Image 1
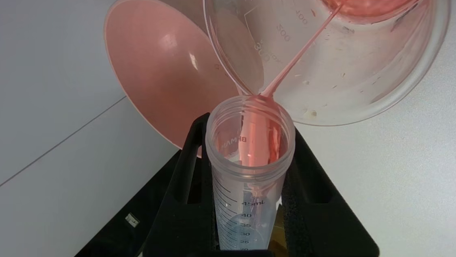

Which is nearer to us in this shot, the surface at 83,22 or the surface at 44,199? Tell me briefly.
Pretty sure it's the surface at 83,22.

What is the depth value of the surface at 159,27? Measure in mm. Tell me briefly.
231 millimetres, roughly.

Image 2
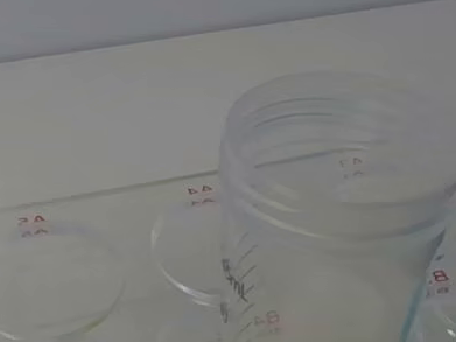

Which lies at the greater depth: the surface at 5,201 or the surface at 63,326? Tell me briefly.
The surface at 5,201 is the farther one.

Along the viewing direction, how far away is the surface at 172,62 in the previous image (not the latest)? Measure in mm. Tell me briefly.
272 millimetres or so.

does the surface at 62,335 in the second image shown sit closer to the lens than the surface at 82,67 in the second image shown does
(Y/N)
Y

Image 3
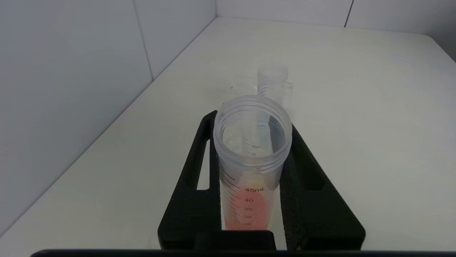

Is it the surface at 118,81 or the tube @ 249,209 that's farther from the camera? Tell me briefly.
The more distant is the surface at 118,81.

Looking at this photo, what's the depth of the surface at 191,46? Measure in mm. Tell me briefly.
Roughly 558 millimetres.

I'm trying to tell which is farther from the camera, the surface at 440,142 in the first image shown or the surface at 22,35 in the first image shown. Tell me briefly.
The surface at 22,35 in the first image shown.

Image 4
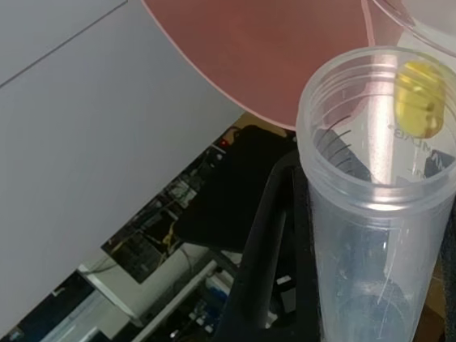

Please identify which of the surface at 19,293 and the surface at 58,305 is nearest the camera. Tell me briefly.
Going with the surface at 19,293.

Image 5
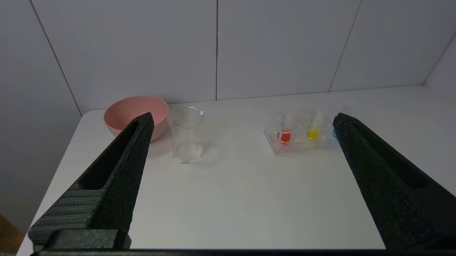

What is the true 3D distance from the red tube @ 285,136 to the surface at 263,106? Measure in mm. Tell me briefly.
It's about 169 millimetres.

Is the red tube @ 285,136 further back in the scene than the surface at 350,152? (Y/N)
Y

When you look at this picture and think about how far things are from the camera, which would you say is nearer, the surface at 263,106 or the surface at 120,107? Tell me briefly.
Going with the surface at 120,107.

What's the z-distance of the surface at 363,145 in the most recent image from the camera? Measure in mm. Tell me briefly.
Estimated at 94 millimetres.

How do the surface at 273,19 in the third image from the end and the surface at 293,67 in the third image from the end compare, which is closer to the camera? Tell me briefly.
The surface at 293,67 in the third image from the end is in front.

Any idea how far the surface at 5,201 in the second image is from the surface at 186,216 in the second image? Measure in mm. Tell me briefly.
Roughly 65 millimetres in a straight line.

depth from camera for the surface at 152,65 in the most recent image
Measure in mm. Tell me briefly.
The surface at 152,65 in the most recent image sits about 617 millimetres away.

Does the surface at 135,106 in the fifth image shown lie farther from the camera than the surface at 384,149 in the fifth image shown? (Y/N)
Y

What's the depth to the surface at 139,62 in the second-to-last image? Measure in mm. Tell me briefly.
Roughly 506 millimetres from the viewpoint.

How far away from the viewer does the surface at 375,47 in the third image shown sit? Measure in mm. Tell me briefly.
That's 555 millimetres.

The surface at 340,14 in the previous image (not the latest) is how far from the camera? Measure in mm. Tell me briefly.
That's 262 millimetres.

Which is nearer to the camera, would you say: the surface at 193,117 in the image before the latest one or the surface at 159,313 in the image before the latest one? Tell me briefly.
The surface at 193,117 in the image before the latest one is closest.

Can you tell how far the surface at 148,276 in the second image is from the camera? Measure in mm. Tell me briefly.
Maybe 242 millimetres.

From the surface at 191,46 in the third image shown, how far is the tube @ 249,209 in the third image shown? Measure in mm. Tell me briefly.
Roughly 513 millimetres in a straight line.

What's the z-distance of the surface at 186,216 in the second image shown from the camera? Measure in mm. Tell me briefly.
The surface at 186,216 in the second image shown sits about 264 millimetres away.

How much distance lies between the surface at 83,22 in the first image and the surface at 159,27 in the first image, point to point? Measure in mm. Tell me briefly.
Looks like 103 millimetres.

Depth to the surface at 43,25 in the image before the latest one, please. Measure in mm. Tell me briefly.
That's 384 millimetres.

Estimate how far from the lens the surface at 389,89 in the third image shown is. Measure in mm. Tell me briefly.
Roughly 421 millimetres.

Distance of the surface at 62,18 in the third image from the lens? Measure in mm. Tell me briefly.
Looks like 254 millimetres.

